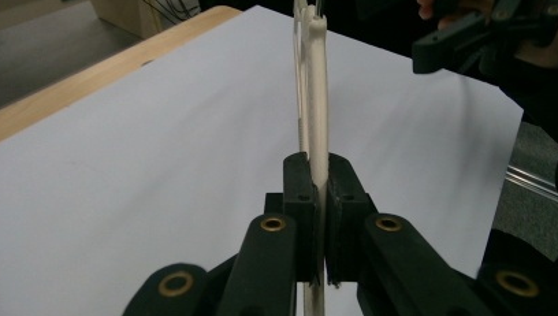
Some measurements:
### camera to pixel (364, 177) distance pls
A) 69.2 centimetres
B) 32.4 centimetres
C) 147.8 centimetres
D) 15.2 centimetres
B

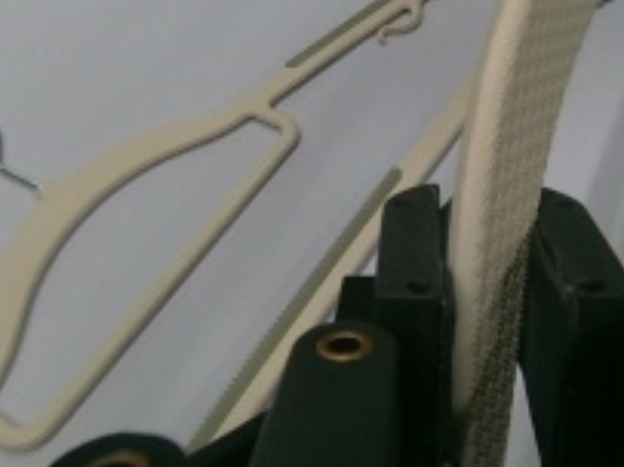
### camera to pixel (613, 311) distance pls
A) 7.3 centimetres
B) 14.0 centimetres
A

